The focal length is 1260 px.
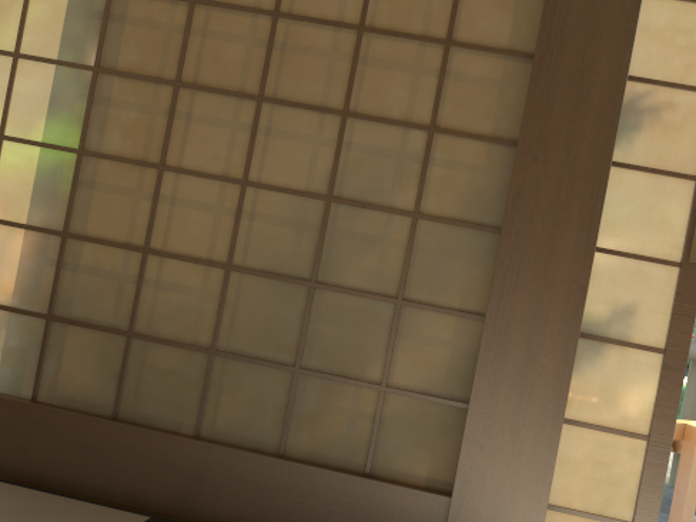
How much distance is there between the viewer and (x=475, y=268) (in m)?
3.57

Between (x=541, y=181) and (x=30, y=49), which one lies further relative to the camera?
(x=30, y=49)

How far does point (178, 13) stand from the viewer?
3.70 meters

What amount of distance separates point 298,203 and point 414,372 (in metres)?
0.59

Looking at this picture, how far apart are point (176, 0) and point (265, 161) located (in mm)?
550

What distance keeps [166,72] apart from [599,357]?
1.51 m

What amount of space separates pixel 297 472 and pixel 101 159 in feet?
3.55

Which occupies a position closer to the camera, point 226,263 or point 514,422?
point 514,422

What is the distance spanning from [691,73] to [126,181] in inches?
65.7

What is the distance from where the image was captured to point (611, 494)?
3.62m

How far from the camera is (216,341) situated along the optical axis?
3700 mm

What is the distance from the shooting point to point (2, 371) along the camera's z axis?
151 inches

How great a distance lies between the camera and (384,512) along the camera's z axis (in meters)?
3.58

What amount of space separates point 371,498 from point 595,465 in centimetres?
65

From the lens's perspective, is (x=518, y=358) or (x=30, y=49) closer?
(x=518, y=358)

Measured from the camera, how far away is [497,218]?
355 cm

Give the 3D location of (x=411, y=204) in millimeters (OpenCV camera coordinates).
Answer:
(181, -161, 3596)

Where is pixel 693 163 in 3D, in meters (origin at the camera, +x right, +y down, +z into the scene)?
(0.98, -0.28, 3.56)

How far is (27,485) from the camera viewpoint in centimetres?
371

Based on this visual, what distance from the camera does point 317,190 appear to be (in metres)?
3.64

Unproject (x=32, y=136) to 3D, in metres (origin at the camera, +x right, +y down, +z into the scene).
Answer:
(-0.94, -0.37, 3.79)
